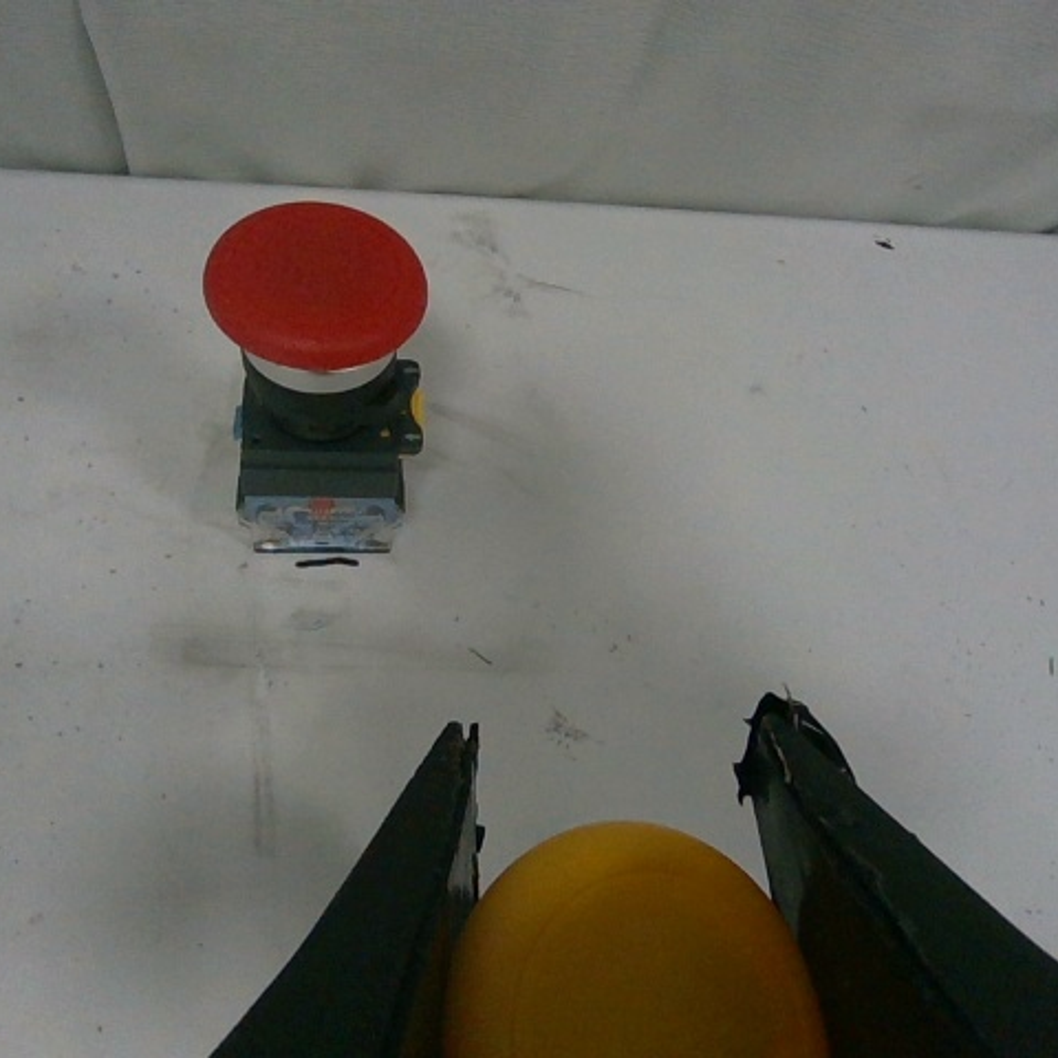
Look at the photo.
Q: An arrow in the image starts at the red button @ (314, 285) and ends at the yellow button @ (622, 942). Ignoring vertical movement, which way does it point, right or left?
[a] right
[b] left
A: [a] right
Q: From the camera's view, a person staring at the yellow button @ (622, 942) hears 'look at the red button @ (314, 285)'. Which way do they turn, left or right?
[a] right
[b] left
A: [b] left
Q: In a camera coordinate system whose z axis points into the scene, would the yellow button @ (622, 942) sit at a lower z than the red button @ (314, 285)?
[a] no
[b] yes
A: [b] yes
